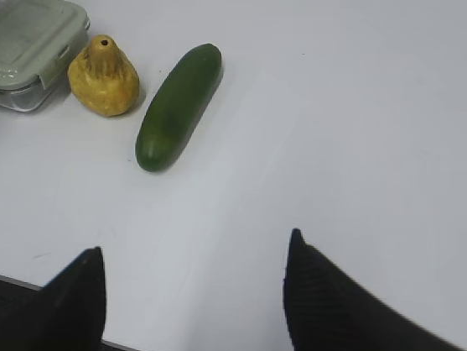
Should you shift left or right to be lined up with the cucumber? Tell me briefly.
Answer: That's left.
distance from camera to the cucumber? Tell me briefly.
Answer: About 0.409 meters from the camera.
